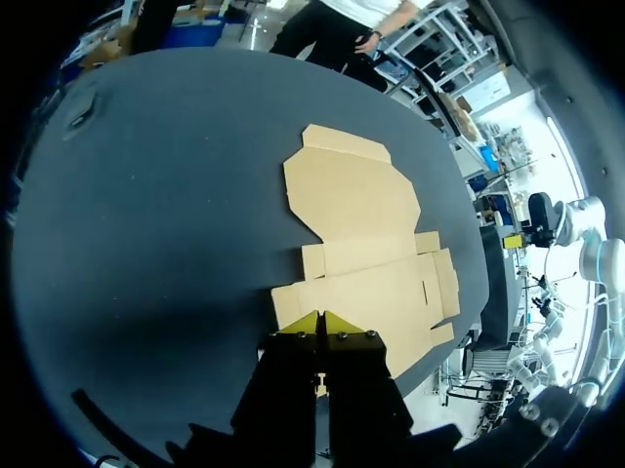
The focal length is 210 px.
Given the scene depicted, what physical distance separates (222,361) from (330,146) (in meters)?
0.316

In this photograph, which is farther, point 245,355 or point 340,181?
point 340,181

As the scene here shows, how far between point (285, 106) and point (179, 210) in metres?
0.226

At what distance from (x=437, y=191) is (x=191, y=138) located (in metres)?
0.517

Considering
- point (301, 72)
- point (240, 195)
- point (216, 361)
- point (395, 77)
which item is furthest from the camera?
point (395, 77)

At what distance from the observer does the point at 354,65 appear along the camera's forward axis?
1125 millimetres

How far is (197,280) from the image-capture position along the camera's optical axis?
0.168 metres

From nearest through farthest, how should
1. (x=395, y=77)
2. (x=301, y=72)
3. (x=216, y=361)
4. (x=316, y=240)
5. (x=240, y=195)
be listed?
1. (x=216, y=361)
2. (x=240, y=195)
3. (x=316, y=240)
4. (x=301, y=72)
5. (x=395, y=77)

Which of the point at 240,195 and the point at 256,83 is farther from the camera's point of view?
the point at 256,83

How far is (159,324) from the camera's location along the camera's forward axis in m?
0.137

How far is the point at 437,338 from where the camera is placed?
12.17 inches

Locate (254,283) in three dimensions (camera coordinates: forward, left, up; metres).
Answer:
(0.196, 0.067, -0.043)

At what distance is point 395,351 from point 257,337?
0.672 feet

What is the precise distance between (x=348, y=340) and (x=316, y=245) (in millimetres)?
166

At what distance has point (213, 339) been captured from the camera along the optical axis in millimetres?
161

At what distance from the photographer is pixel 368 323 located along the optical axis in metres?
0.252

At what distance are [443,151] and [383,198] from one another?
1.603 feet

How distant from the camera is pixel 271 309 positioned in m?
0.198

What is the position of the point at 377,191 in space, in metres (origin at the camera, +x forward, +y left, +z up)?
(0.322, -0.092, 0.081)

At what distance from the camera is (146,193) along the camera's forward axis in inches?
6.08

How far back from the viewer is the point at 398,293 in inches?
11.50

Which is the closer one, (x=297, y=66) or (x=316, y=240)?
(x=316, y=240)

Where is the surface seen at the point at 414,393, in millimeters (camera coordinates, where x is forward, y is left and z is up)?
(1235, -780, -1278)
